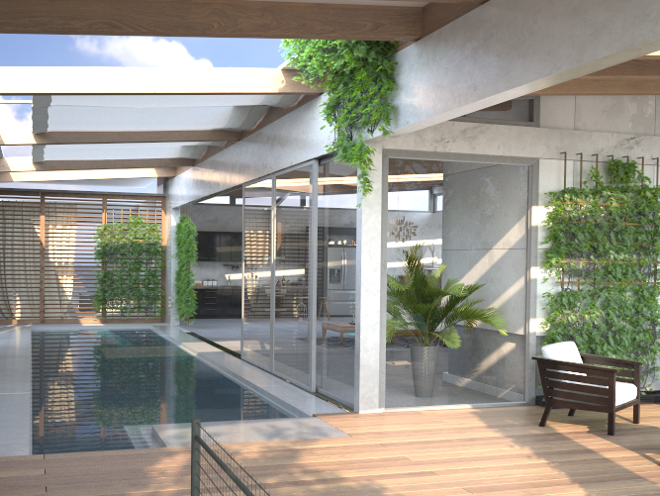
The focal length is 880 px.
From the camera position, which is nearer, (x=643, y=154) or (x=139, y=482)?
(x=139, y=482)

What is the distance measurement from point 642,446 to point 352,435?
2.44m

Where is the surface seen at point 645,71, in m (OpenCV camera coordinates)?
(2.93, -1.63, 8.18)

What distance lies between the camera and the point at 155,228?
69.9 ft

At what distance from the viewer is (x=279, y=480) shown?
5995 mm

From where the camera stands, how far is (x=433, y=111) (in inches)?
283

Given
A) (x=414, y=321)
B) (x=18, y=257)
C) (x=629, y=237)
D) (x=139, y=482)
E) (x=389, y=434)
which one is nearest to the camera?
(x=139, y=482)

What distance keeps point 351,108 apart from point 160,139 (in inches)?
222

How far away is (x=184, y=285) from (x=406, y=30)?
12827mm

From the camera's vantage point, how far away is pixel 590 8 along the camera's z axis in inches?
204

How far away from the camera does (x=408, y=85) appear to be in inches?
303

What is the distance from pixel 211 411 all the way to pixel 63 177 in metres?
11.7

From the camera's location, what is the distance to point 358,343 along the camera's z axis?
8.76 meters

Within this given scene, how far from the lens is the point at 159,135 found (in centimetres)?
1358

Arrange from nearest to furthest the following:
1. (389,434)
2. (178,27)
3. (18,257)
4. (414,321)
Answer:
(178,27) → (389,434) → (414,321) → (18,257)

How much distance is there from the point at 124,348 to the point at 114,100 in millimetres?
6503

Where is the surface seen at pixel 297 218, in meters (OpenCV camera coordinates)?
(-0.40, -0.37, 10.91)

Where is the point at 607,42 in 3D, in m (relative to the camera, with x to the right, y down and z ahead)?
(1.58, -1.17, 5.03)

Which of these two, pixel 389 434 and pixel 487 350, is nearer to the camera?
pixel 389 434

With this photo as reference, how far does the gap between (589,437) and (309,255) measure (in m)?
4.07

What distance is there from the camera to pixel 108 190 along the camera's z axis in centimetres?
2110

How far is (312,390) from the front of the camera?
33.5ft

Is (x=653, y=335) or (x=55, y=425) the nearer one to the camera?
(x=55, y=425)
